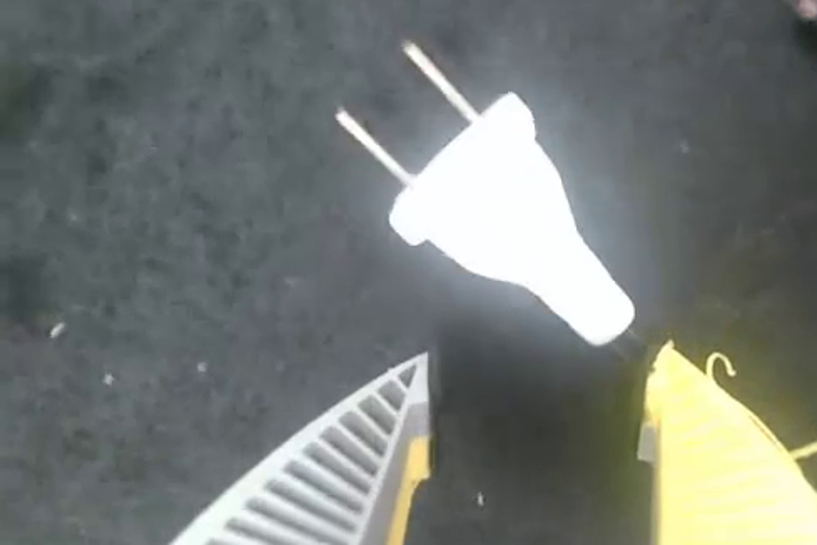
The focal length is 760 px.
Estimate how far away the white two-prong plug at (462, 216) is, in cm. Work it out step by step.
Actual size ≈ 2.6 cm
Edge pixels: (410, 244), (556, 167)
Size in pixels = √((556 - 410)² + (244 - 167)²) = 165 px
Depth = focal length × actual size / size in pixels = 760 × 2.6 / 165 = 12.0 cm
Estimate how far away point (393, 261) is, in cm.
12.3
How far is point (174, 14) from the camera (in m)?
0.11
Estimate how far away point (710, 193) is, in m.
0.12
